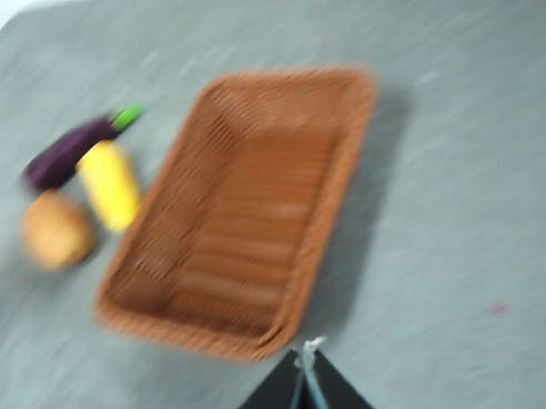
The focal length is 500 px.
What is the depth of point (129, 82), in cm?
68.2
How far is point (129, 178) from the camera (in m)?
0.56
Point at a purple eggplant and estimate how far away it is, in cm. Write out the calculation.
Location: (52, 166)
Opposite edges: (31, 185), (130, 105)
Apparent size = sqrt((130 - 31)^2 + (185 - 105)^2) = 127 px
True size: about 15.4 cm
Distance from the camera = focal length * true size / apparent size = 500 * 15.4 / 127 = 60.6 cm
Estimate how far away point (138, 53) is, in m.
0.71
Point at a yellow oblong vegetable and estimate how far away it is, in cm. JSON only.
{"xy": [104, 168], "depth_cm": 54.6}
